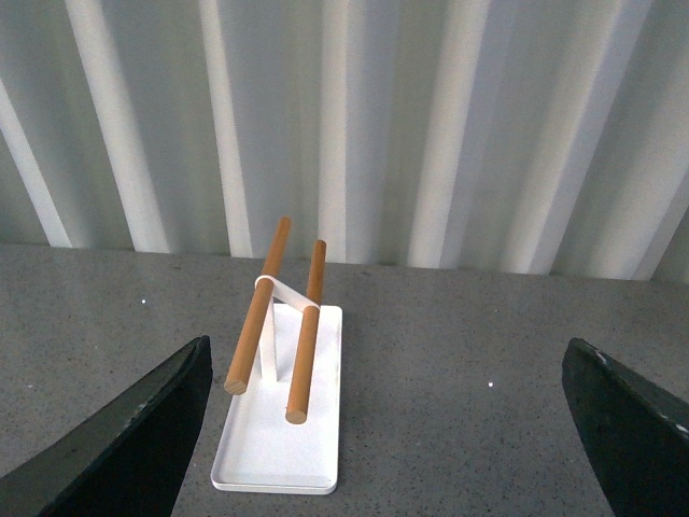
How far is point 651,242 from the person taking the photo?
627 millimetres

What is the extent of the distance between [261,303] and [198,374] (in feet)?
0.851

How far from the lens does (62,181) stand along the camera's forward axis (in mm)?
628

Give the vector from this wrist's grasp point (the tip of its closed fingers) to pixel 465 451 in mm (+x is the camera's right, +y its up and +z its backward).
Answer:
(104, -152, -295)

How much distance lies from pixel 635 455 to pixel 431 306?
521 millimetres

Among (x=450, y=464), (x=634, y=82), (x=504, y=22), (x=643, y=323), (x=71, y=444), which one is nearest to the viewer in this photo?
(x=71, y=444)

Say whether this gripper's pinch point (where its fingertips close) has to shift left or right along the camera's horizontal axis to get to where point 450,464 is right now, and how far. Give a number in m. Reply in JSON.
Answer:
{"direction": "right", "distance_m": 0.087}

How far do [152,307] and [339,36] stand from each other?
0.410 m

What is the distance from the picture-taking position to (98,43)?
1.645 ft

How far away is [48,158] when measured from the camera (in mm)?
601

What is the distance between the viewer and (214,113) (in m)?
0.555

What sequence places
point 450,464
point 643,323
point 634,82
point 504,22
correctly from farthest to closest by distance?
1. point 643,323
2. point 634,82
3. point 504,22
4. point 450,464

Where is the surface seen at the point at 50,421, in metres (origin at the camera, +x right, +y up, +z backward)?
(-0.279, -0.149, -0.404)

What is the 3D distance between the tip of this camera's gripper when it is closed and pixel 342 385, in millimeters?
376

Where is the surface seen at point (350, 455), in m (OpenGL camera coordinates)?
(0.006, -0.173, -0.389)

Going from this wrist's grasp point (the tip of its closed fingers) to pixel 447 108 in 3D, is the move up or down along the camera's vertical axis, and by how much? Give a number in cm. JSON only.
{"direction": "up", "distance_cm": 22.0}

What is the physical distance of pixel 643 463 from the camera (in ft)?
0.248

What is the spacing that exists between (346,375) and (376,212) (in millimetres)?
269

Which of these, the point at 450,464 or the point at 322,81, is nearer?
the point at 450,464

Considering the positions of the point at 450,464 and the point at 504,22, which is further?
the point at 504,22

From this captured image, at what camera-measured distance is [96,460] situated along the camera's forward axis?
6.2 centimetres

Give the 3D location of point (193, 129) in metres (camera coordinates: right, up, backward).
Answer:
(-0.216, 0.193, -0.612)

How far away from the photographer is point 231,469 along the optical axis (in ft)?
1.216

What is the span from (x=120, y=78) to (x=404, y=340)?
0.478 meters

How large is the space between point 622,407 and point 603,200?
657 millimetres

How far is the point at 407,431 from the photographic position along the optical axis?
0.414 metres
